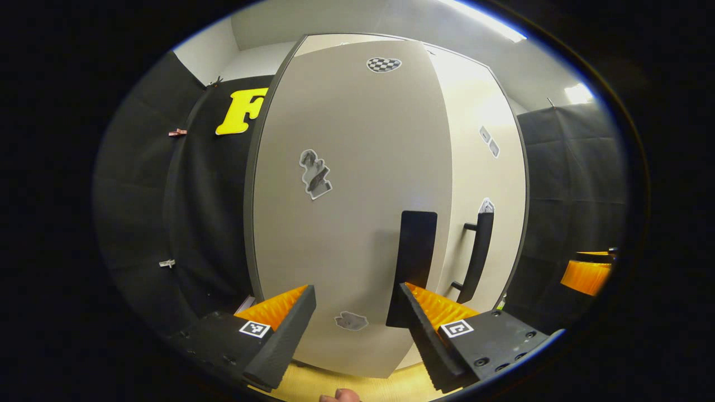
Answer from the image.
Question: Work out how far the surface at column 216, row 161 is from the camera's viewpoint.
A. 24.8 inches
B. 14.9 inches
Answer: A

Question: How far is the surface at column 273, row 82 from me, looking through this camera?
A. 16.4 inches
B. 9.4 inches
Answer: B

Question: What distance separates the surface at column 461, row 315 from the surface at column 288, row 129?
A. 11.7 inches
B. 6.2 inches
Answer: A

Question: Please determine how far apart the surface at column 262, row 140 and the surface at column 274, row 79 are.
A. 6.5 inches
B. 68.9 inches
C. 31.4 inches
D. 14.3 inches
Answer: A

